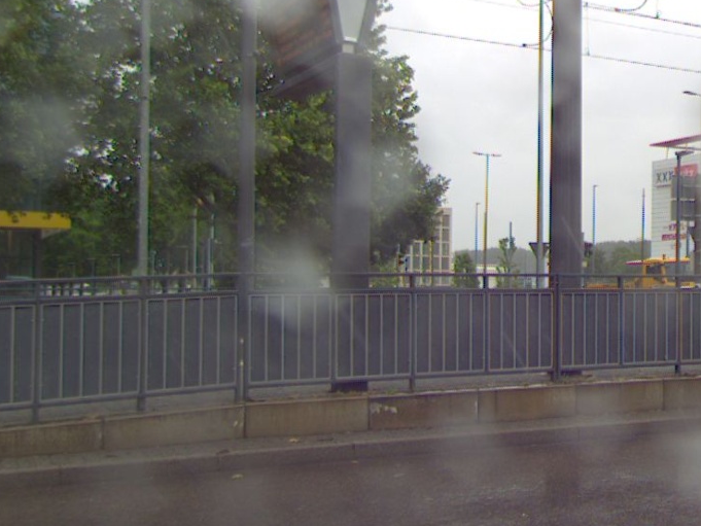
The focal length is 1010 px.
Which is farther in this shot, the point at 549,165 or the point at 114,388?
the point at 549,165

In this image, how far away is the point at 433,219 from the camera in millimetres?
59995

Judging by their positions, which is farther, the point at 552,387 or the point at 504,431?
the point at 552,387

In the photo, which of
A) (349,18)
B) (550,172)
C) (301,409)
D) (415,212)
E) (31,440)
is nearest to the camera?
(31,440)

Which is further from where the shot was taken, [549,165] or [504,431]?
[549,165]

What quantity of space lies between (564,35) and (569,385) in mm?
3258

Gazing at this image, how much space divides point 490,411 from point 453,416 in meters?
0.39

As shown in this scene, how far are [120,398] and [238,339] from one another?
3.00 ft

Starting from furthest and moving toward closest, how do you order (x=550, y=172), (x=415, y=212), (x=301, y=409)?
(x=415, y=212), (x=550, y=172), (x=301, y=409)

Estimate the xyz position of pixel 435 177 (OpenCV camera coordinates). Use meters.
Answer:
(5.17, -4.87, 60.55)

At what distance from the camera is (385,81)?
1562 inches

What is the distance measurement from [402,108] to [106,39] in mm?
10896

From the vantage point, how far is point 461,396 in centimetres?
856

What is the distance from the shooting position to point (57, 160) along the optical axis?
3937 cm

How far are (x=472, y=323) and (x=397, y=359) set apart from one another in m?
0.75

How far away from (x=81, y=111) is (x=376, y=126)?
1064 centimetres

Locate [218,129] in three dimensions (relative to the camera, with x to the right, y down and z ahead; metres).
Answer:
(-4.41, -4.47, 36.70)

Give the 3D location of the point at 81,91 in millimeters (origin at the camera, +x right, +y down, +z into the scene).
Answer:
(-9380, -5943, 38885)

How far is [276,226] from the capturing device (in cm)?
3838

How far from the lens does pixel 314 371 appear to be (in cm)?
829

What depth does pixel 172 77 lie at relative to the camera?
36253mm

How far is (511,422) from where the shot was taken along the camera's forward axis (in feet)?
27.2

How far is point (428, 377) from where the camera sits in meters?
8.74
